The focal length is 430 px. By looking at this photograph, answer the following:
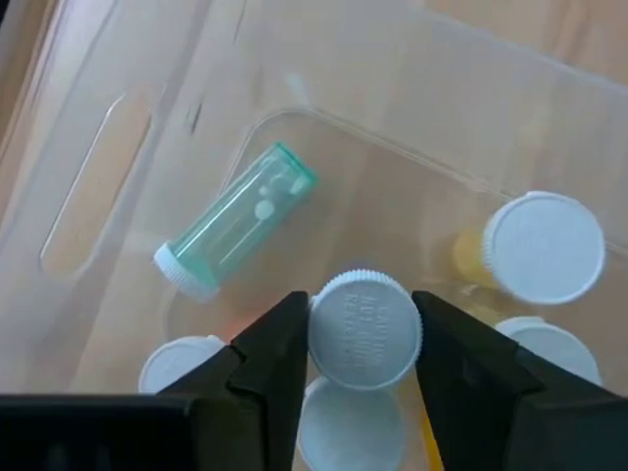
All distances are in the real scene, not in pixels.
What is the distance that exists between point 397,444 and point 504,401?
51 millimetres

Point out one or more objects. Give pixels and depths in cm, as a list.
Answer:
- bottle cap [363, 331]: 9.5 cm

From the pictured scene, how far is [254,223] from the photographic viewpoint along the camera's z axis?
0.539 feet

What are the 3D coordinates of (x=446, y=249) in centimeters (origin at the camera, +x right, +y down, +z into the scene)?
(5.2, 0.5, 16.2)

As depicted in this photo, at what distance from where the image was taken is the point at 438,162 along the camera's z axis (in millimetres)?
165

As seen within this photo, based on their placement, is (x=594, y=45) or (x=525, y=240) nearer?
(x=525, y=240)

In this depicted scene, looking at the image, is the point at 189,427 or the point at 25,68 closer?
the point at 189,427

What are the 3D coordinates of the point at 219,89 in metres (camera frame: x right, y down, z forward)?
(-0.040, -0.062, 0.181)

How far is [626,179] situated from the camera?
0.503 feet

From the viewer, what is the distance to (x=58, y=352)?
18.6 centimetres

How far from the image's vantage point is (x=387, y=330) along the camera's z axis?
9.5cm

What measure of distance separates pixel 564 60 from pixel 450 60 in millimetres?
43

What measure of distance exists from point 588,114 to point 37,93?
0.767ft

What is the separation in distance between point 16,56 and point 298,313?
0.198m

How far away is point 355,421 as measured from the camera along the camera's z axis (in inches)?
4.07

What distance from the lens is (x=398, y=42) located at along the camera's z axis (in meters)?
0.170

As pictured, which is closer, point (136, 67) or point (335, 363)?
point (335, 363)

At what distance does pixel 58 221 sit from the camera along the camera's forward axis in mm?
190
